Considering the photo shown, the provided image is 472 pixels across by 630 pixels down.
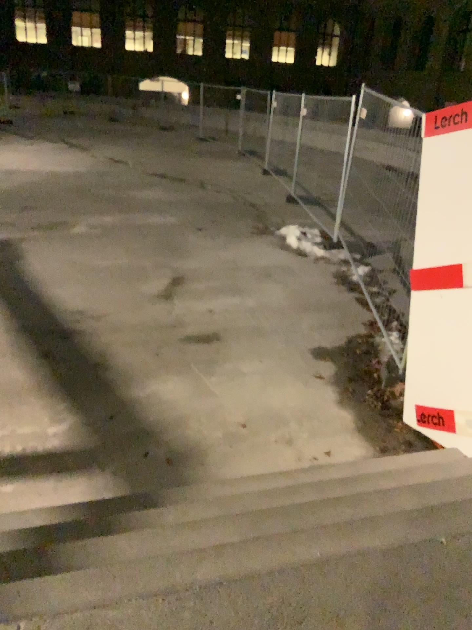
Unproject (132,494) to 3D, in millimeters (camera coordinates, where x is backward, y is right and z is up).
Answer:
(-2795, -541, -986)

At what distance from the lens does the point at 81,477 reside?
3086 millimetres

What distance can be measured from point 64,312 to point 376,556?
13.0 ft

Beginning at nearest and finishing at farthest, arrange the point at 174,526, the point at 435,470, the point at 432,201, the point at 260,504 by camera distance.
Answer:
the point at 174,526 < the point at 260,504 < the point at 435,470 < the point at 432,201

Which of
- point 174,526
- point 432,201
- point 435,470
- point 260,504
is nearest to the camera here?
point 174,526

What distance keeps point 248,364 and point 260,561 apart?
265cm

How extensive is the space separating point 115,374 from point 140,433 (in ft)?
2.47

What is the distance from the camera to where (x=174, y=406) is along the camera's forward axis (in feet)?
12.6

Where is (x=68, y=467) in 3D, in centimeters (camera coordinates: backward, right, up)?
(-316, -100, -95)

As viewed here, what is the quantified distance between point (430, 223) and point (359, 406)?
1.43 m

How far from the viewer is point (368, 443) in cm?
355

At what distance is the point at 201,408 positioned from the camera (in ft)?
12.6

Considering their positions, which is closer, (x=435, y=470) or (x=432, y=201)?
(x=435, y=470)

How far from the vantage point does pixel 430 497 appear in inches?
95.5

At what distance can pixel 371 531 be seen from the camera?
1.99 m

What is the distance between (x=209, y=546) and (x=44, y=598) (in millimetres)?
618

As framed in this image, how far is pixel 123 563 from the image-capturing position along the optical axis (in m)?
1.88

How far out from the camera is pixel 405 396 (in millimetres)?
3709

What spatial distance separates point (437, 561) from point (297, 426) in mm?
1998

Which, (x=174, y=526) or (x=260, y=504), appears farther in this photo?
(x=260, y=504)

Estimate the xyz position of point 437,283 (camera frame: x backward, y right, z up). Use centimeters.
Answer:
(-345, 132, 16)

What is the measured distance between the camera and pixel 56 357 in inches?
168
